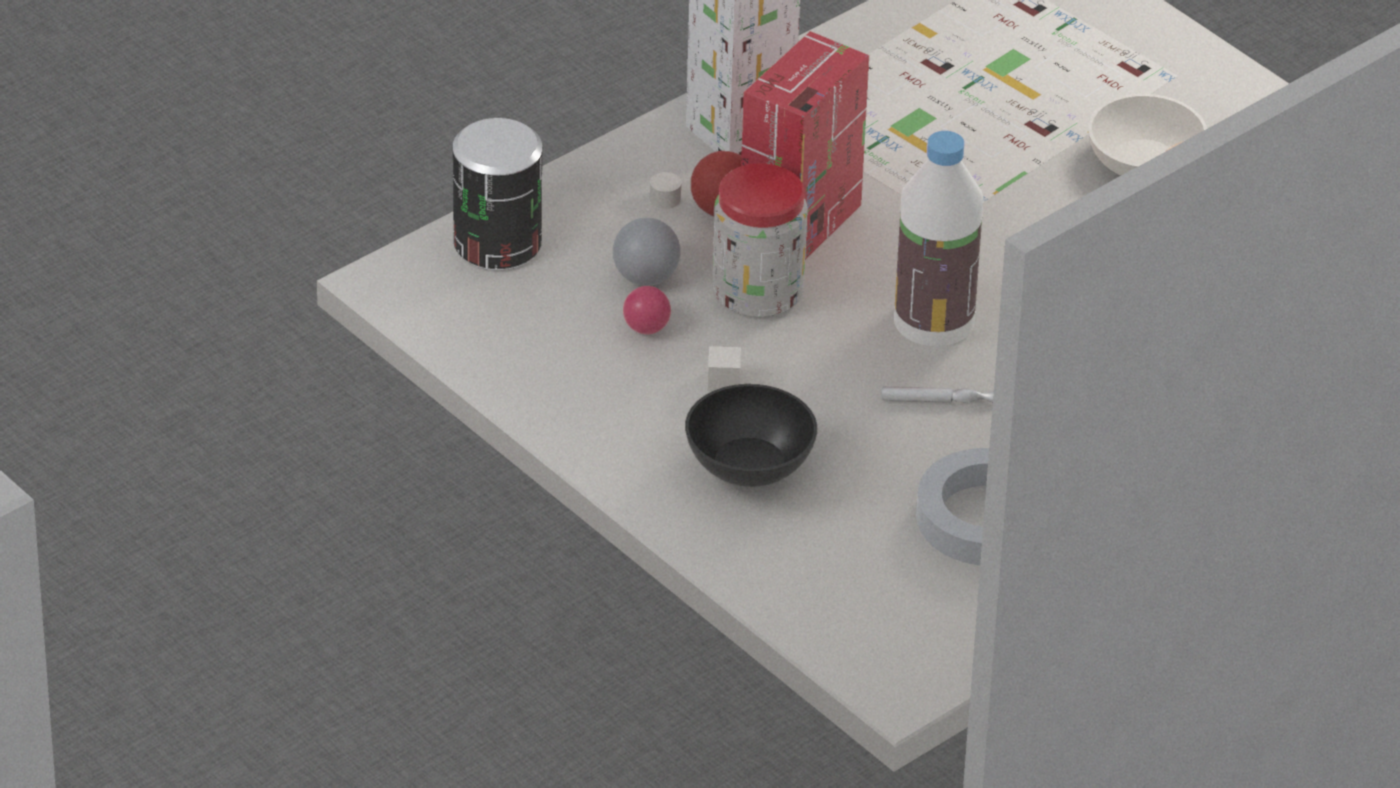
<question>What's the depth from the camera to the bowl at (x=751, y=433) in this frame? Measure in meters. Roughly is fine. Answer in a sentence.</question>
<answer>I'd estimate 4.4 metres.</answer>
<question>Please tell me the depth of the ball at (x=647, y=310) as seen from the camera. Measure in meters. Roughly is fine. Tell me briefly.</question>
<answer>Estimated at 4.5 metres.</answer>
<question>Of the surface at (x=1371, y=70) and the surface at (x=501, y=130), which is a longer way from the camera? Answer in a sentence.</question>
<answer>I think the surface at (x=501, y=130).</answer>
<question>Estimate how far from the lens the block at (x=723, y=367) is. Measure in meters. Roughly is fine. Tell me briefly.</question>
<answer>Around 4.4 metres.</answer>
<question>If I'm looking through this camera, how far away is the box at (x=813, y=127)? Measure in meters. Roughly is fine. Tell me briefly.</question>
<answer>Estimated at 4.5 metres.</answer>
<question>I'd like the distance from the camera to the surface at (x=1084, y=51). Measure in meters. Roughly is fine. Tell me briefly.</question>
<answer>Depth: 4.8 metres.</answer>
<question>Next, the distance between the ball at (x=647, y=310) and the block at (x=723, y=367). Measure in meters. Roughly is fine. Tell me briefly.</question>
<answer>Just about 0.1 metres.</answer>
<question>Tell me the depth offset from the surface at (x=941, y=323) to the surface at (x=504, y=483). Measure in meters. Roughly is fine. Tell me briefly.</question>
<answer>By about 0.8 metres.</answer>
